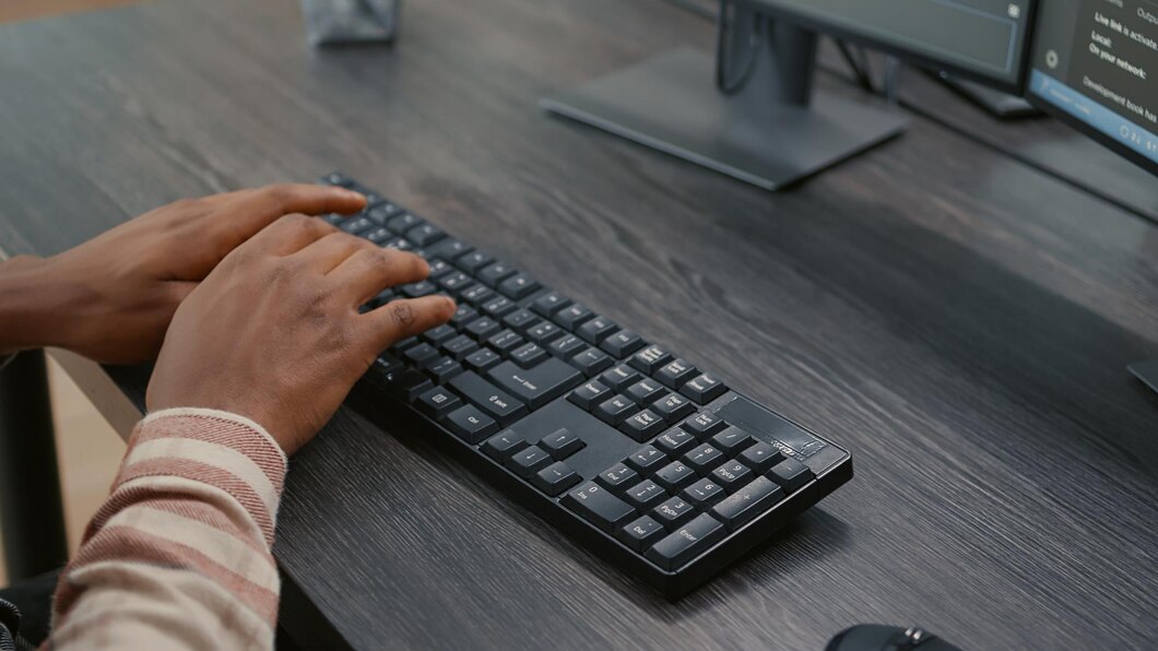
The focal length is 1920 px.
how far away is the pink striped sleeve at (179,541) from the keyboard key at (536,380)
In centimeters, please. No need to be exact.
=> 22 centimeters
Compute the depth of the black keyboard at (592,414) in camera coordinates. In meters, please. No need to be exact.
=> 1.02 meters
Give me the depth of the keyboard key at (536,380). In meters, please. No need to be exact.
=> 1.04 meters
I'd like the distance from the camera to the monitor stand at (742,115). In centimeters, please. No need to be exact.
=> 140 centimeters
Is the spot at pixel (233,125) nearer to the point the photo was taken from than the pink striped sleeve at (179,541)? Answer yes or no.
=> no
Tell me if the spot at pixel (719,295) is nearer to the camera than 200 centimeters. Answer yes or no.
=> yes
